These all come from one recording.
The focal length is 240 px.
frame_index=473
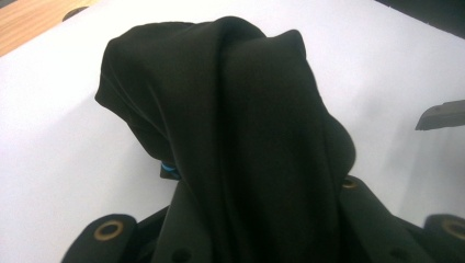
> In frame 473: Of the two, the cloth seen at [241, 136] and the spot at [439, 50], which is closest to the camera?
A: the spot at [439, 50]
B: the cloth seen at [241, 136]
B: the cloth seen at [241, 136]
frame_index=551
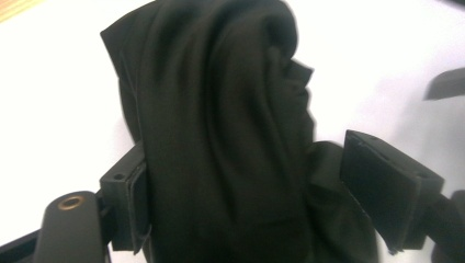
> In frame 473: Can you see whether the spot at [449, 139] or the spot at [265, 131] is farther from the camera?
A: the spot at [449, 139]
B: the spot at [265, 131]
A: the spot at [449, 139]
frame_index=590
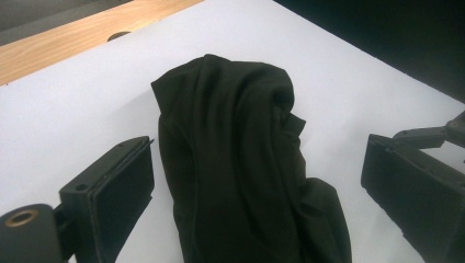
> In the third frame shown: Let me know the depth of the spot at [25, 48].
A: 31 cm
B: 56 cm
A: 31 cm
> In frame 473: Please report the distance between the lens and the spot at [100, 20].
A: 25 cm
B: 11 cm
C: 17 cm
A: 25 cm
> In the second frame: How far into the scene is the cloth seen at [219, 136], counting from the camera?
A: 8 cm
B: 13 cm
A: 8 cm
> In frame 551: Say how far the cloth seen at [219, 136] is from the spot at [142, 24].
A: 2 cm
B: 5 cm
B: 5 cm
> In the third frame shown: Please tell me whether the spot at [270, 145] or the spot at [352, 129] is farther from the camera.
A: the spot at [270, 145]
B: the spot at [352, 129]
B: the spot at [352, 129]
